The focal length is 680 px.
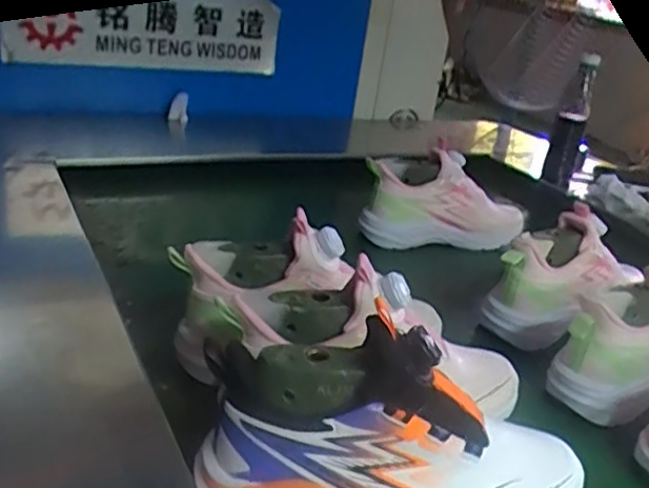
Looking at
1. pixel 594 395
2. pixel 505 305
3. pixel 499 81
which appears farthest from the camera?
pixel 499 81

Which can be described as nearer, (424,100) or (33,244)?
(33,244)

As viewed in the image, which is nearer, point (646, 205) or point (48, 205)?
point (646, 205)

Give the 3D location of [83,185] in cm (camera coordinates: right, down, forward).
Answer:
(-39.3, -9.5, 110.8)

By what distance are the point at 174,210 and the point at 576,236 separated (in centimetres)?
59.5

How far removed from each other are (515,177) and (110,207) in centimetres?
74.1

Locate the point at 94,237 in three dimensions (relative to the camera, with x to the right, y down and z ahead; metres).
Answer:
(-0.277, -0.008, 0.817)

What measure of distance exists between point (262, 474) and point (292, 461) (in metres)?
0.022

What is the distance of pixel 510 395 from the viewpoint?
568 mm

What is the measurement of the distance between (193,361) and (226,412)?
166 mm

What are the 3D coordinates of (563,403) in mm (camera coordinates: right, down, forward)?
(216, 144, 613)

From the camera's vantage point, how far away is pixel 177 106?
114.6 centimetres

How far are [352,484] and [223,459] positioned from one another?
84 millimetres

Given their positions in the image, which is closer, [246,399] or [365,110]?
[246,399]

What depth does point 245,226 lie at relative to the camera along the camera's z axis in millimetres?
1190

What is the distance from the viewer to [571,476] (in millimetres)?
468

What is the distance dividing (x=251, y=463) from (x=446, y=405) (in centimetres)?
13.0

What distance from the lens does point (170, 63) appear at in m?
1.154

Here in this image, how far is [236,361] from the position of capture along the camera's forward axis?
429 mm

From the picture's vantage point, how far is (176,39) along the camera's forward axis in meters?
1.164

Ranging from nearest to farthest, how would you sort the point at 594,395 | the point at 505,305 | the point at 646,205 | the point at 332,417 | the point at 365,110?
the point at 332,417, the point at 594,395, the point at 505,305, the point at 646,205, the point at 365,110

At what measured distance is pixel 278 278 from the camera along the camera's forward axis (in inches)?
22.89

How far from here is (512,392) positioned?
0.570 metres
